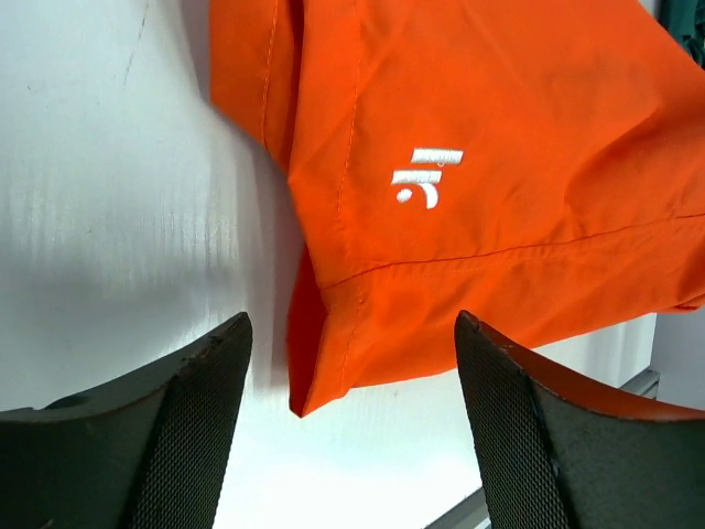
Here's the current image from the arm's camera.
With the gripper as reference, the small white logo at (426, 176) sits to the right.
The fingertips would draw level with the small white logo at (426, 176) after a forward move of 3 inches.
